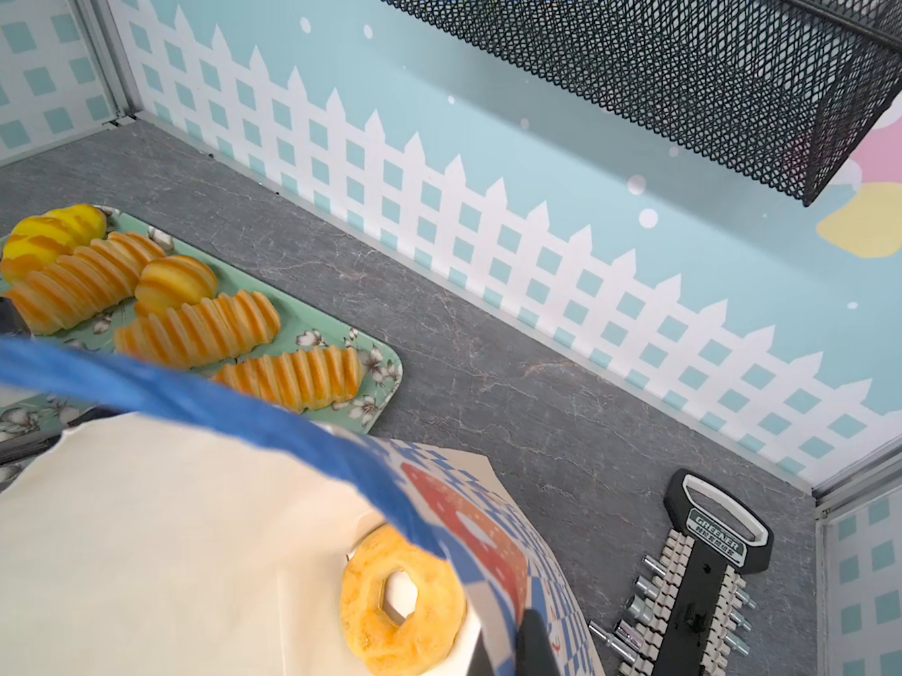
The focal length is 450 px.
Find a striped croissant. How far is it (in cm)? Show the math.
Position in the image: (204, 332)
Edge pixels: (190, 304), (205, 364)
Size in pixels = √((205 − 190)² + (364 − 304)²) = 62 px
Physical size ≈ 6.0 cm
Distance from the camera = focal length × physical size ÷ size in pixels = 450 × 6.0 ÷ 62 = 43.5 cm
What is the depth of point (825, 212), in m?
0.434
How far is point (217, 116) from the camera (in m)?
0.679
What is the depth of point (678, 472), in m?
0.550
